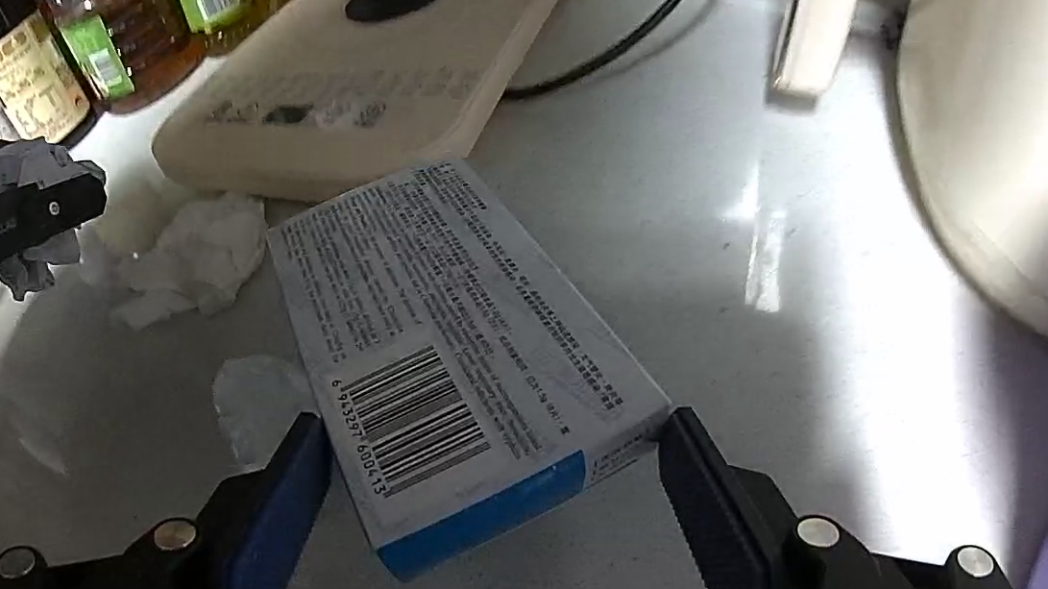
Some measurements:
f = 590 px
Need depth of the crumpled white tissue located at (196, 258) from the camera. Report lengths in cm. Around 21.4 centimeters.
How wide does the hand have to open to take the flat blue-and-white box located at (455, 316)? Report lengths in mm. Around 61 millimeters.
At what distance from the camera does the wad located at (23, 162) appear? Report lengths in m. Around 0.180 meters.
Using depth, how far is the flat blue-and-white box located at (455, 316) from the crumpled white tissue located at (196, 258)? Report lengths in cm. Around 13.9 centimeters.
